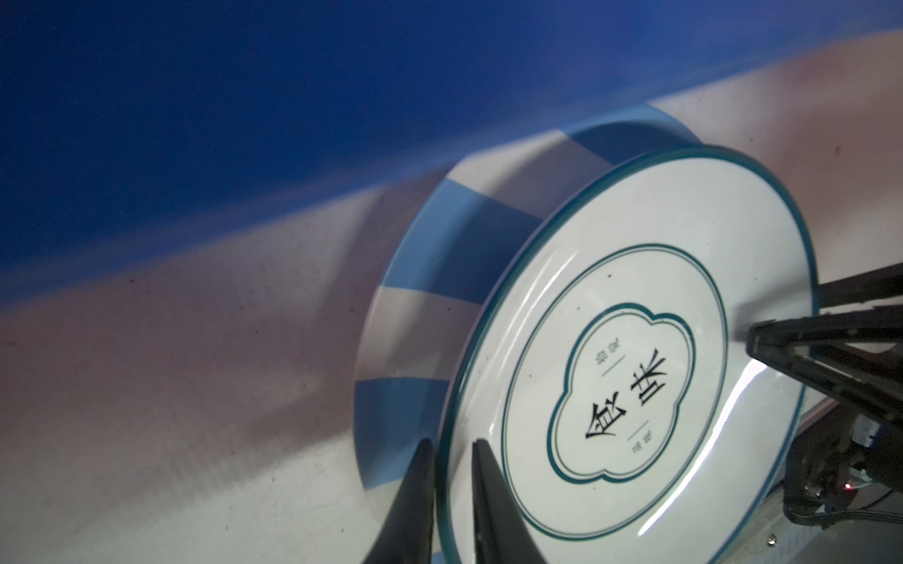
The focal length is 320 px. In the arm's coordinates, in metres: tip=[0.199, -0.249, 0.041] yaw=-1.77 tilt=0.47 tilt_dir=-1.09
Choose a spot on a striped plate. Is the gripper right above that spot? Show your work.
Striped plate: pixel (430, 254)
Spot straight below the gripper: (449, 457)
Gap right in the image ~ -0.001 m
Gap up in the image ~ 0.056 m
Image right, in the arm's axes = (cos(yaw), sin(yaw)) = (cos(-1.77), sin(-1.77)) = (-0.198, -0.980)
Image up, in the arm's axes = (-sin(yaw), cos(yaw)) = (0.980, -0.198)
Move = gap right * image right + gap up * image up = -0.001 * (-0.198, -0.980) + 0.056 * (0.980, -0.198) = (0.055, -0.010) m
Target = tip + move = (0.199, -0.249) + (0.055, -0.010) = (0.254, -0.259) m
Length of the move = sqrt(0.055**2 + (-0.010)**2) = 0.056 m
Lined up (within 0.02 m)? 0.056 >= 0.02, so no
